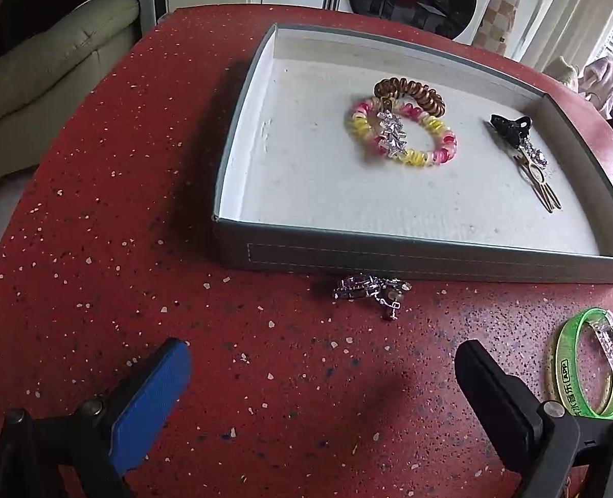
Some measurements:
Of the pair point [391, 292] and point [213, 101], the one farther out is point [213, 101].
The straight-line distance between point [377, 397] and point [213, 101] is 21 cm.
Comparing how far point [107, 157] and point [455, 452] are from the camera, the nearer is point [455, 452].
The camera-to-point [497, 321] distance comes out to 14 cm.
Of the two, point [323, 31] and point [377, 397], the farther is point [323, 31].
